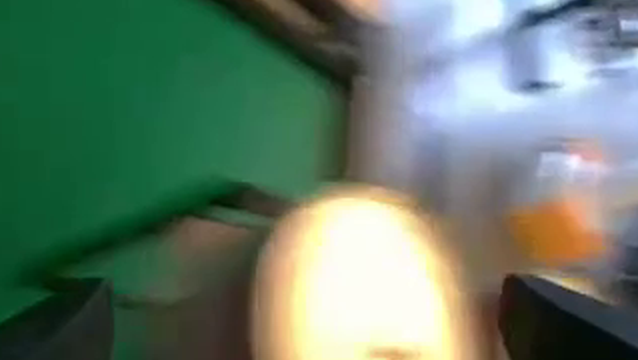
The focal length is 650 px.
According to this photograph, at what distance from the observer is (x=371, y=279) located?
0.642 ft

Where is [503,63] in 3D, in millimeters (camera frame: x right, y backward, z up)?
(817, -3025, 525)

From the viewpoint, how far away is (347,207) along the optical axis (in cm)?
20.4

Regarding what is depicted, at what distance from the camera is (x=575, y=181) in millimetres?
2533

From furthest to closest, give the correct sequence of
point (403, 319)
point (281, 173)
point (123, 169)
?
point (281, 173) → point (123, 169) → point (403, 319)

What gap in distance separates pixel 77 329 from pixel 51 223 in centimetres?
30.9

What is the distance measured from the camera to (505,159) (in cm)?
278.4

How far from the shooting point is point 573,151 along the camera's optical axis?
2634 mm

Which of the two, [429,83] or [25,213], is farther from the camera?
[429,83]

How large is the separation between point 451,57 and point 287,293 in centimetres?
260.0

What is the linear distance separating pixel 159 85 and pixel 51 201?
13.0 centimetres

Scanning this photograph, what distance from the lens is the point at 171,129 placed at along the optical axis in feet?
1.51

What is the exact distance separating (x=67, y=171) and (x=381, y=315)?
264mm

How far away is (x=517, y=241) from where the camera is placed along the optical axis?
2.62m

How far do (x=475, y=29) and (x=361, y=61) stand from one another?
2.45m

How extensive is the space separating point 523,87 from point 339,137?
2729 millimetres

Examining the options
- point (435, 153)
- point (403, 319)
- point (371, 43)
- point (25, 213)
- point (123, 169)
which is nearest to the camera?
point (403, 319)

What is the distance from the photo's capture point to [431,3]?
267.8cm

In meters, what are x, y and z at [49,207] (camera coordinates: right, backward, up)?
(-0.160, -0.370, -0.016)

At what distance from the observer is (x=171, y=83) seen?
472 millimetres

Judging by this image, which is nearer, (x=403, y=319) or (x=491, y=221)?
(x=403, y=319)

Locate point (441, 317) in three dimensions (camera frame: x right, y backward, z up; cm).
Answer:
(3.8, -21.2, -4.4)

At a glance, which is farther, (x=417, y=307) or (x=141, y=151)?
(x=141, y=151)
